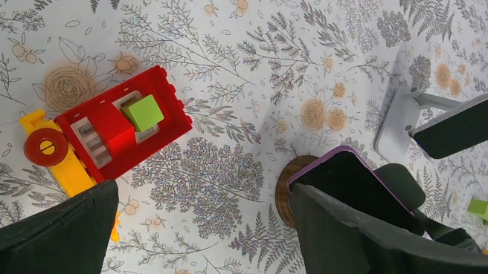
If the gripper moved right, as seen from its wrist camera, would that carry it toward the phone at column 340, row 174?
yes
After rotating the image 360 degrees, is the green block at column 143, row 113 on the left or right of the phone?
left
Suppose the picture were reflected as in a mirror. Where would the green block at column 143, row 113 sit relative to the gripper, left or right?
right
